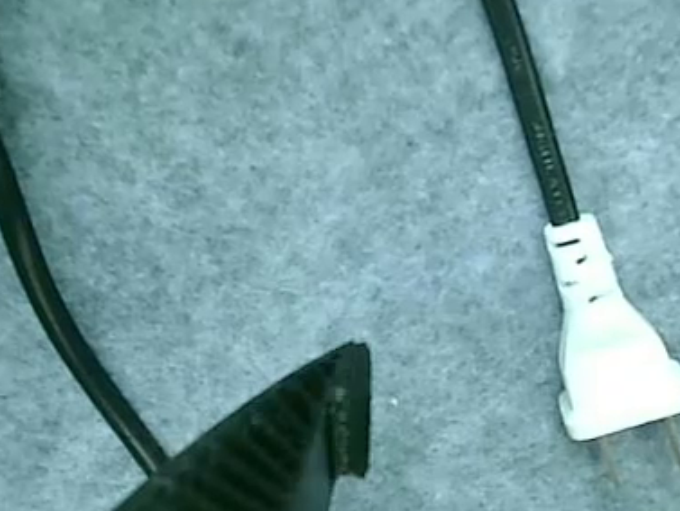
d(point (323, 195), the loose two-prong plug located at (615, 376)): 63 mm
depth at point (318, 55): 145 mm
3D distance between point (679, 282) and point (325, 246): 68 mm
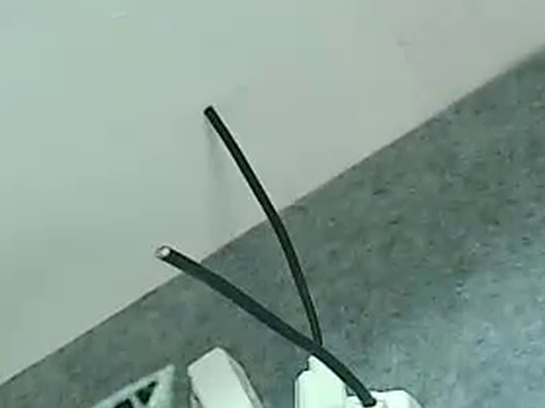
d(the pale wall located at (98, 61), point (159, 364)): 172 mm
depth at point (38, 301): 458 mm
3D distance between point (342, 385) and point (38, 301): 176 mm
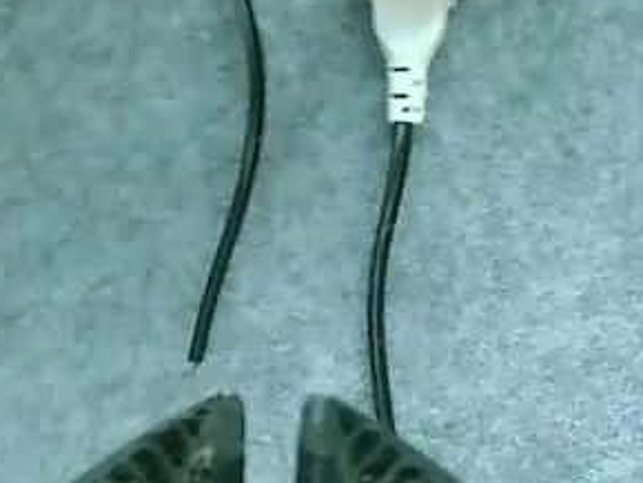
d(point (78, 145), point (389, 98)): 92 mm
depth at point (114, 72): 291 mm
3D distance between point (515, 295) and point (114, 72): 131 mm
